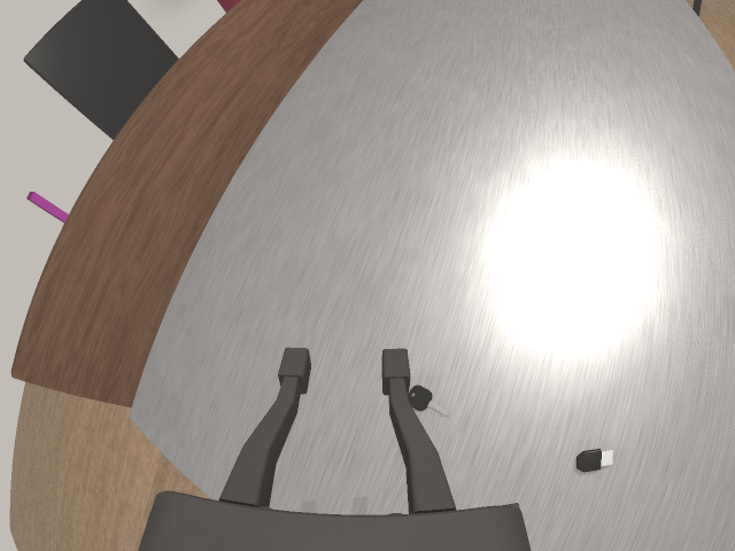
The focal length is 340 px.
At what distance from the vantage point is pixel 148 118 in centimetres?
44.7

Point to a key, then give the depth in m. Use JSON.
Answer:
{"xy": [424, 400], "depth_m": 0.303}

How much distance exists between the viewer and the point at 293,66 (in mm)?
705

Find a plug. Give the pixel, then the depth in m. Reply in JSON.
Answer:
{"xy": [593, 459], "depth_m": 0.220}

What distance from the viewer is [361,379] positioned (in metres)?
0.34

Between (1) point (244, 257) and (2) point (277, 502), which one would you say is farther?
(1) point (244, 257)

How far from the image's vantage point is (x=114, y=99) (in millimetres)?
1278

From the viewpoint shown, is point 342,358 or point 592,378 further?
point 342,358

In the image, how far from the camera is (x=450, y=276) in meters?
0.35

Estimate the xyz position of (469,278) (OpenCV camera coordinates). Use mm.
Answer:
(104, 3, 338)

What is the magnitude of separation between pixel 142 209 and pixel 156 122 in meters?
0.15

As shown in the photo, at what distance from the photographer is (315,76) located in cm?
61.8

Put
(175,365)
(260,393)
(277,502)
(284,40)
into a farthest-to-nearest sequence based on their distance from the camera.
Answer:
(284,40) > (175,365) > (260,393) > (277,502)

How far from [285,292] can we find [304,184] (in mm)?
169

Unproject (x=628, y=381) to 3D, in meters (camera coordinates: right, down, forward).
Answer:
(0.240, 0.098, 0.238)

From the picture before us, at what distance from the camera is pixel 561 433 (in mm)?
247

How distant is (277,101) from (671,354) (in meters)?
0.83

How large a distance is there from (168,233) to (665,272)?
0.73 meters

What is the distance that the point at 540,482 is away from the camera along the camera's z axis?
235 mm
